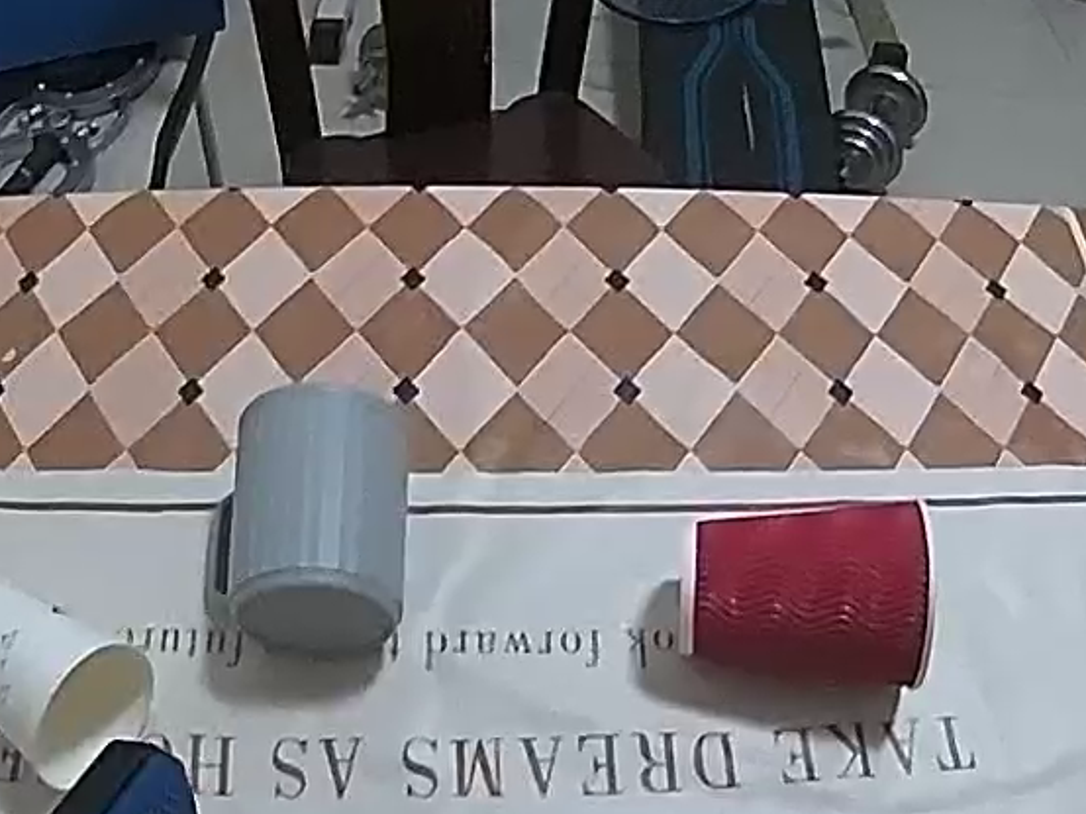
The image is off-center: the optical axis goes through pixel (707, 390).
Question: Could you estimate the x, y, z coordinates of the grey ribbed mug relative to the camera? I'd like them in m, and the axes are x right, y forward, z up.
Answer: -0.163, 0.489, -0.045

